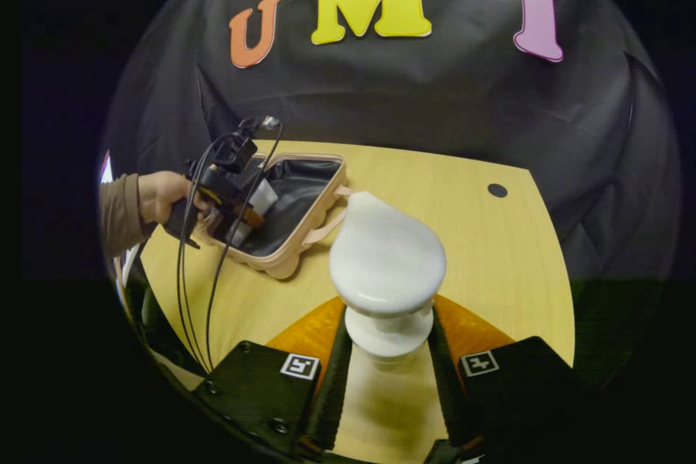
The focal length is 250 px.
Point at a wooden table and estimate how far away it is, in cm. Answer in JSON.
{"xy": [480, 250], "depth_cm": 45.1}
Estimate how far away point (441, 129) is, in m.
0.687
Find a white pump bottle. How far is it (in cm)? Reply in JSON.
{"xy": [388, 272], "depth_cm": 7.9}
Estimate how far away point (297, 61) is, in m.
0.595
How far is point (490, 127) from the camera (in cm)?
64.8
